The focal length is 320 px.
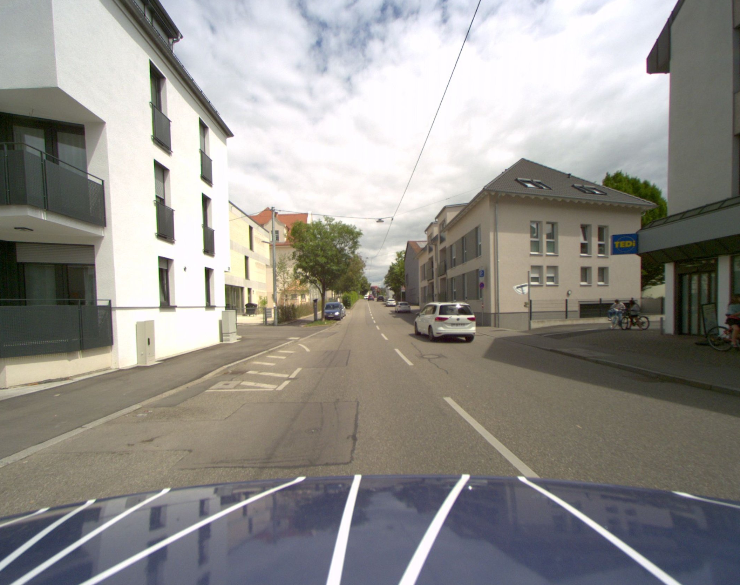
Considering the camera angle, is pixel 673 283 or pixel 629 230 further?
pixel 629 230

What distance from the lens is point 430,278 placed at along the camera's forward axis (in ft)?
125

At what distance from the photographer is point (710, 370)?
716cm

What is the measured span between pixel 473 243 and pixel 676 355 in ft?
50.5

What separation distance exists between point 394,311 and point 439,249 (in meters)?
13.2

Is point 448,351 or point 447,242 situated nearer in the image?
point 448,351

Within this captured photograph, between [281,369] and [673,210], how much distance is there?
46.3 feet

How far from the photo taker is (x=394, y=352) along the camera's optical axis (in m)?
11.1

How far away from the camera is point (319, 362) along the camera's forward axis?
9.81 metres

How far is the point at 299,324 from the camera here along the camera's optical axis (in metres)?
24.6

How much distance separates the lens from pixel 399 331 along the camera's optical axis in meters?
18.7

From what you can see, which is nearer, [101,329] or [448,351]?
[101,329]

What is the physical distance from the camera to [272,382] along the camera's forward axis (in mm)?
7276

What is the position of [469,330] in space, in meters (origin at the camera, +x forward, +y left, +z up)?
(11.83, -3.65, -1.44)

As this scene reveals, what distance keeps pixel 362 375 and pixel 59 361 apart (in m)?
6.61

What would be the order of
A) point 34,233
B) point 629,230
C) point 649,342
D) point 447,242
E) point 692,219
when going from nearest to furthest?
point 34,233
point 692,219
point 649,342
point 629,230
point 447,242

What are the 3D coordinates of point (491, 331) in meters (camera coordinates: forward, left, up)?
(17.98, -6.74, -2.24)

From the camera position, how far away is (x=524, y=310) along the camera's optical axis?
20.8 metres

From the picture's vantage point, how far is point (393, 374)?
7828 mm

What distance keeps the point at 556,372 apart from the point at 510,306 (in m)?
13.3

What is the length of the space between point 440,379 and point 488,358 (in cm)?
330

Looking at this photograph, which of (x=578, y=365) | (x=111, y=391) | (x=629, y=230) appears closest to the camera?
(x=111, y=391)

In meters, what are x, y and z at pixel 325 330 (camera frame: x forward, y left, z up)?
(20.44, 2.92, -2.52)
